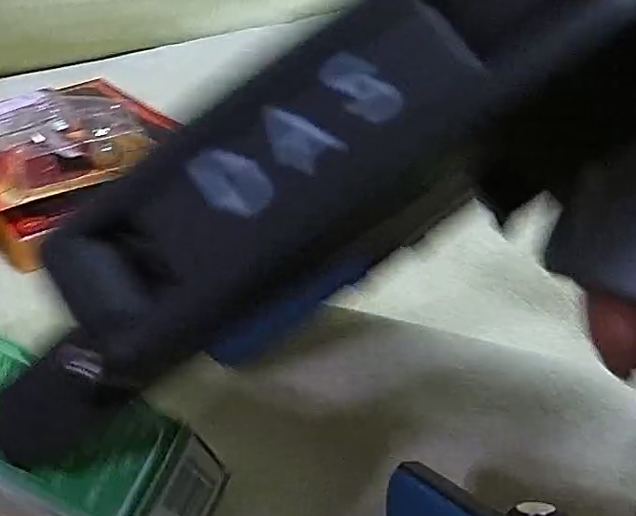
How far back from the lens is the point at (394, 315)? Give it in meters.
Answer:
0.253 meters
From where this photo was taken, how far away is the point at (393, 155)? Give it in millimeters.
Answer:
73 millimeters
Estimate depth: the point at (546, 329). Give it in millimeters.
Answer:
251 millimeters
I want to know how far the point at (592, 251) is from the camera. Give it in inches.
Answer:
4.6 inches
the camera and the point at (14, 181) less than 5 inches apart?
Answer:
no
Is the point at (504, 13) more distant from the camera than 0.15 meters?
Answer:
no
